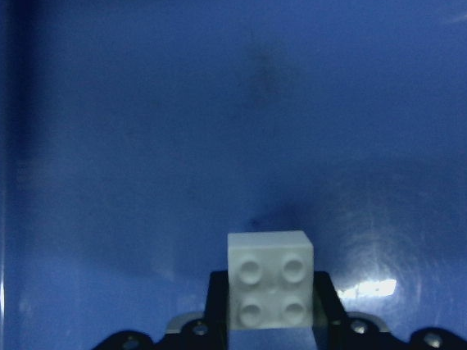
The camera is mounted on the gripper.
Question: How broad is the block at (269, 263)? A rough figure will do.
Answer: 3 centimetres

